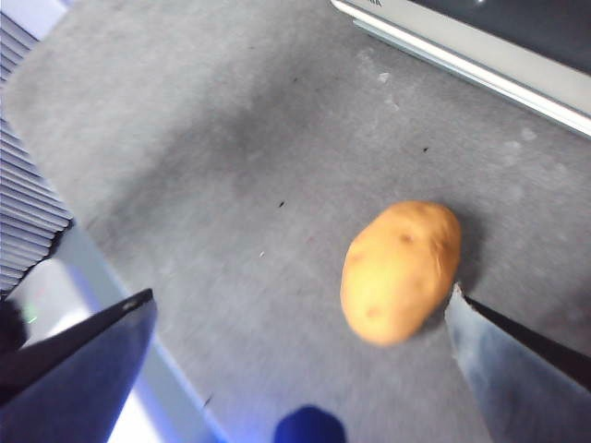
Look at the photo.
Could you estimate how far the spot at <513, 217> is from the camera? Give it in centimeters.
Close to 27.7 centimeters.
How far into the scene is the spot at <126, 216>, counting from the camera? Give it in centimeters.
Somewhere near 41.3 centimeters.
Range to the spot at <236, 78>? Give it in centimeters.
The camera is 42.0 centimeters from the spot at <236, 78>.
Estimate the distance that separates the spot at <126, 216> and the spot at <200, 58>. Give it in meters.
That's roughly 0.187 meters.
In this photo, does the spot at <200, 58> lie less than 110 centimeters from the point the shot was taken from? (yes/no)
Yes
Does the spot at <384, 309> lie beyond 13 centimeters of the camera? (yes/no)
Yes
